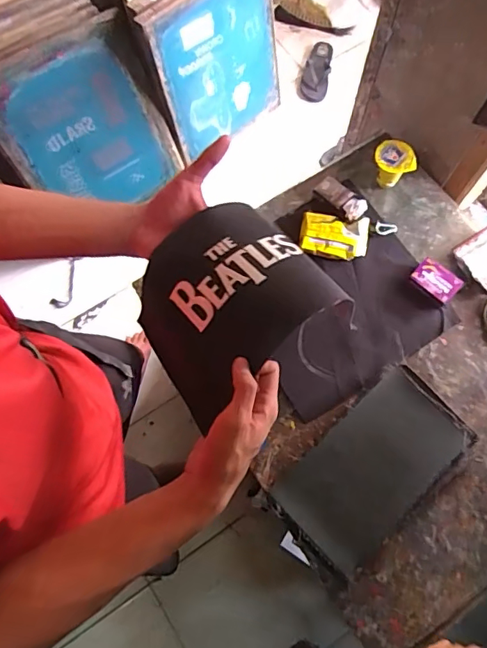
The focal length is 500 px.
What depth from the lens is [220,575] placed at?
1.439 meters

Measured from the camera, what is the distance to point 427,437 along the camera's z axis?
86.5 centimetres

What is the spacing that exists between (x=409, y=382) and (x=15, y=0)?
143.0cm

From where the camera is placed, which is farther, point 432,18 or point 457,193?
point 457,193

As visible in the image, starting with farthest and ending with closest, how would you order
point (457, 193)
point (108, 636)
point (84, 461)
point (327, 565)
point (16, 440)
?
point (108, 636)
point (457, 193)
point (327, 565)
point (84, 461)
point (16, 440)

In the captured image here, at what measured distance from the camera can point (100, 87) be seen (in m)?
1.440

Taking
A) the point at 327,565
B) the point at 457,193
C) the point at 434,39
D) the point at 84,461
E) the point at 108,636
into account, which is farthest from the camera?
the point at 108,636

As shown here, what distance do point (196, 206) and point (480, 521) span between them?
0.709 metres

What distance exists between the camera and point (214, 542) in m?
1.520

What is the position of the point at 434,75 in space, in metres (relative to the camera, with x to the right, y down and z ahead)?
(0.379, -0.493, 0.968)

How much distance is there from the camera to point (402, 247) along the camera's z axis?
3.281ft

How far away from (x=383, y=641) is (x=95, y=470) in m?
0.567

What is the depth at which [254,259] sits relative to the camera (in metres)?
0.507

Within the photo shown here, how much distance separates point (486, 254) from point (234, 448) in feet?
2.433

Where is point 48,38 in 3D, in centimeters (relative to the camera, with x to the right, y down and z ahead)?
(-52.5, -77.3, 134.9)

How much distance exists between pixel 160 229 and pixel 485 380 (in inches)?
26.86

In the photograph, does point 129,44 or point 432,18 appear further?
point 129,44

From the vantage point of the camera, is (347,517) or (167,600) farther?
(167,600)

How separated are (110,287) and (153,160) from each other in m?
0.436

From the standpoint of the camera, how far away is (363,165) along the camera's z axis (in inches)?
41.30

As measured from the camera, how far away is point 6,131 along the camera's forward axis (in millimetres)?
1379

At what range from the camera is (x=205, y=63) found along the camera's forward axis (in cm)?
152.7

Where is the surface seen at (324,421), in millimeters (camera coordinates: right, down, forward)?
(144, 174, 892)
